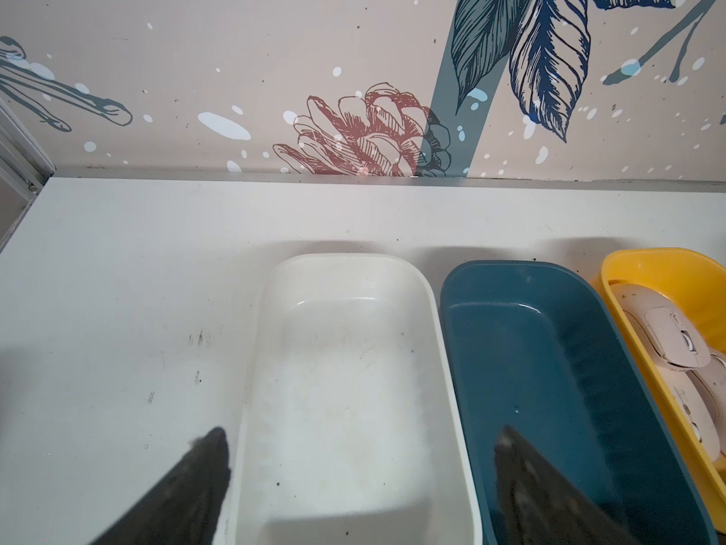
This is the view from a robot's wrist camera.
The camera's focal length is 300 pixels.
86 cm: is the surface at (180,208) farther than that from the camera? No.
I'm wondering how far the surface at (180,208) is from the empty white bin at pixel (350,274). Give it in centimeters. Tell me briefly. 24.9 cm
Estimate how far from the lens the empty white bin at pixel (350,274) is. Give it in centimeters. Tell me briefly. 31.9 cm or so.
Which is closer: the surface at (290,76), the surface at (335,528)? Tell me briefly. The surface at (335,528), by the look of it.
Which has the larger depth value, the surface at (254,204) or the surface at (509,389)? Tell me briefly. the surface at (254,204)
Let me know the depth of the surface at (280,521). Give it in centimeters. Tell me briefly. Roughly 24.3 cm from the viewpoint.
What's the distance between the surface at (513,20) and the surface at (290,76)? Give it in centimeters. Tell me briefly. roughly 26.6 cm
